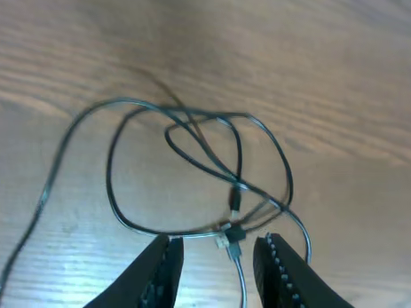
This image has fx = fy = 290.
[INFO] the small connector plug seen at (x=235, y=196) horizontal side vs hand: Right.
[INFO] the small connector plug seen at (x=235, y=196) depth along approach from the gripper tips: 8 in.
